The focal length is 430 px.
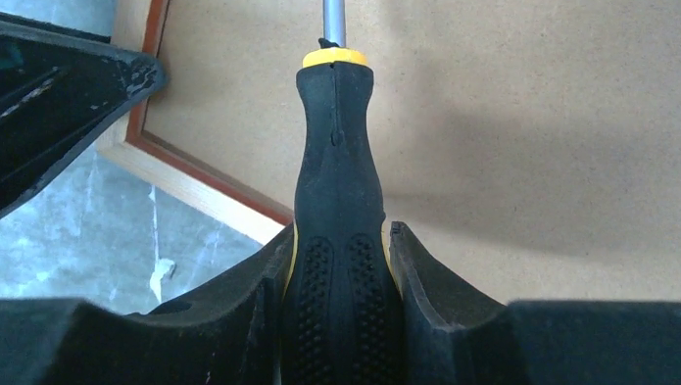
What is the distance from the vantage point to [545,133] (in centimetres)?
14.5

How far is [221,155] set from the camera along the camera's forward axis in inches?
7.43

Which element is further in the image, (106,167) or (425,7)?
(106,167)

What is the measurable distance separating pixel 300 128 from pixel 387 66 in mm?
44

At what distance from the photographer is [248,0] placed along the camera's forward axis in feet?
0.533

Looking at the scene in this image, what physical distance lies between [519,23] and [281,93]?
0.092m

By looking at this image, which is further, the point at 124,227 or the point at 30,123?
the point at 124,227

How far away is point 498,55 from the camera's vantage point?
141 millimetres

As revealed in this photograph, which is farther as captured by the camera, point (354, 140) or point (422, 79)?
point (422, 79)

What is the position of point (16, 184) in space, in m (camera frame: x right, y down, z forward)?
(-0.106, -0.003, 0.144)

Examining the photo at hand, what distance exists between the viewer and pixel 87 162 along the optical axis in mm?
229

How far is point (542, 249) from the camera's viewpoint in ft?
0.529

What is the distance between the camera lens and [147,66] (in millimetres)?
169

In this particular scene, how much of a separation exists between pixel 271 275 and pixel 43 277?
0.834 ft

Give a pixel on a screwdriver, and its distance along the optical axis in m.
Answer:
(335,158), 0.104 m

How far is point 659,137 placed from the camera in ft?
0.442

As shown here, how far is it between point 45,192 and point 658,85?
294mm

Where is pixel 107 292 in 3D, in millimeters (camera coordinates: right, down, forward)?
(-138, 59, 263)
